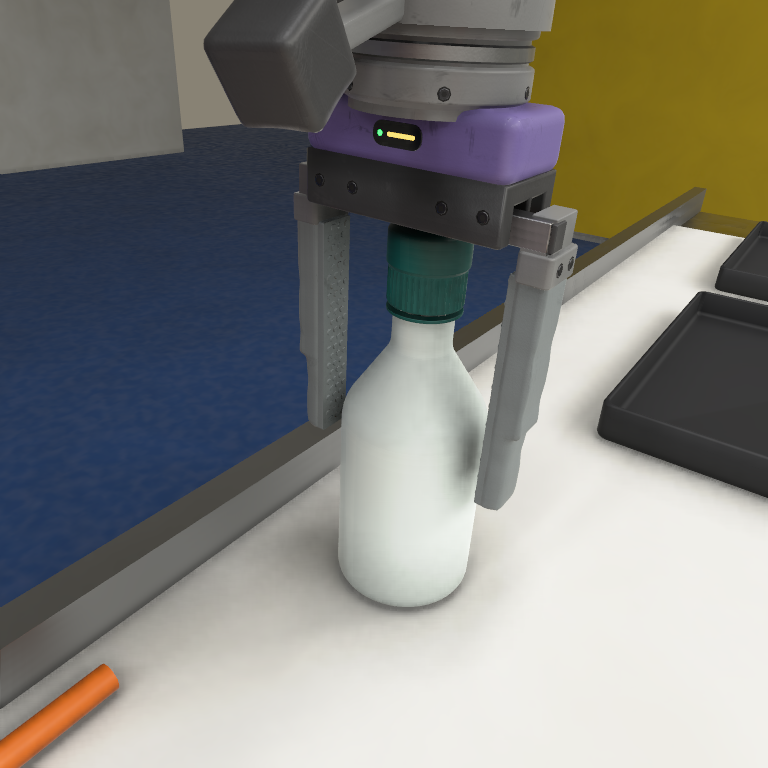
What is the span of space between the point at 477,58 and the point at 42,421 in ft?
7.161

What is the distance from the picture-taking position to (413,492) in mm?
268

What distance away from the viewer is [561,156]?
4.150m

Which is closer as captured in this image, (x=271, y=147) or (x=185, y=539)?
(x=185, y=539)

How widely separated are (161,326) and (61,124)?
3856 millimetres

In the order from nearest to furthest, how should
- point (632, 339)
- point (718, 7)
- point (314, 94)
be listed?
point (314, 94)
point (632, 339)
point (718, 7)

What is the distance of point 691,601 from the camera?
1.039 ft

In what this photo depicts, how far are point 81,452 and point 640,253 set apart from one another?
1.674m

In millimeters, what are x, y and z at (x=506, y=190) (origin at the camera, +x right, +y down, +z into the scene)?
(37, -58, 192)

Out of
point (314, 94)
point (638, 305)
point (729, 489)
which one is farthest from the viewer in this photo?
point (638, 305)

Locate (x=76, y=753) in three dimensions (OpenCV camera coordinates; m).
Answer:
(-0.114, 0.137, 0.237)

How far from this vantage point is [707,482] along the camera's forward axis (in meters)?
0.405

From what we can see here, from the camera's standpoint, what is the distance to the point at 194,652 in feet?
0.910

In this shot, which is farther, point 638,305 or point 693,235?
point 693,235

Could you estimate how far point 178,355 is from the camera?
2500 millimetres

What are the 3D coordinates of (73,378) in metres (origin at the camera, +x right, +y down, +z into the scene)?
(-1.118, -0.020, 2.300)

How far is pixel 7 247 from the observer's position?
11.723 ft

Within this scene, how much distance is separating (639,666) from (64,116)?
6418 millimetres

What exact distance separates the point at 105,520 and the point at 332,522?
1.495m

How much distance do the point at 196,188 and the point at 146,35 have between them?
6.304 feet

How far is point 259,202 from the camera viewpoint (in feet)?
15.719

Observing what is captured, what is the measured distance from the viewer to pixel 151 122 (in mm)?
6170

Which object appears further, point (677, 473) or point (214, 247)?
point (214, 247)
